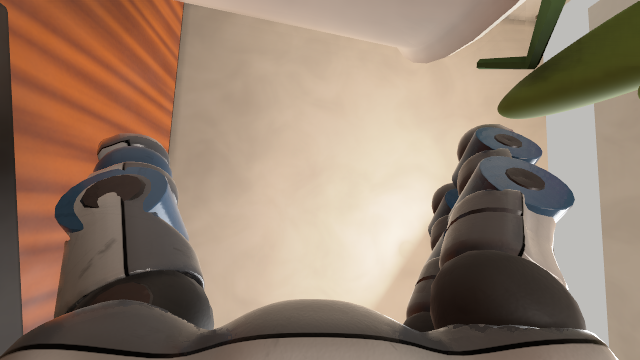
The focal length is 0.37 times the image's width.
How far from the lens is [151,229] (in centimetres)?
6.4

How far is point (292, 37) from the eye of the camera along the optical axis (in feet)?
5.993

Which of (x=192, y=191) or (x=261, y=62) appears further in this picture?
(x=261, y=62)

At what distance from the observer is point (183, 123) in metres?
1.714

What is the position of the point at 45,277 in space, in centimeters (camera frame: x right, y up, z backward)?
(-15.4, -5.5, -14.2)

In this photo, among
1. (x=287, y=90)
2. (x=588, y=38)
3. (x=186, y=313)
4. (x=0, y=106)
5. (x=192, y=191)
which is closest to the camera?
(x=186, y=313)

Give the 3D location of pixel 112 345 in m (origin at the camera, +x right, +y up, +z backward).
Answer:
(-0.029, -0.023, -0.036)

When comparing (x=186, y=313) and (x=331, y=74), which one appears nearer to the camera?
(x=186, y=313)

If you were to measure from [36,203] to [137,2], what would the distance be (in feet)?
0.563

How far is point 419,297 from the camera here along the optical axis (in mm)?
79

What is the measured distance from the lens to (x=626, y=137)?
1941mm

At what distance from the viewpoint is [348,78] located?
182.8cm

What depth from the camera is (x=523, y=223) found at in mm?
56

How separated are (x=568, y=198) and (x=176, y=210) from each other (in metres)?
0.111

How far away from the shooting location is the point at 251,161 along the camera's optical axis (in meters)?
1.723

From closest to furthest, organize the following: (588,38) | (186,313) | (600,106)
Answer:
(186,313) < (588,38) < (600,106)

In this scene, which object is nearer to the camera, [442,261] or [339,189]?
[442,261]

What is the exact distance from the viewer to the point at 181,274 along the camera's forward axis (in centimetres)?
6.1

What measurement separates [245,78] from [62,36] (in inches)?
70.27

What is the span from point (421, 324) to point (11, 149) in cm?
13.2

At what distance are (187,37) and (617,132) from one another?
3.335 m

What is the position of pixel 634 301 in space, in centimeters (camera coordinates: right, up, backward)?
(228.9, -88.4, -184.7)

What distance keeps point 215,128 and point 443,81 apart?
65.96 inches
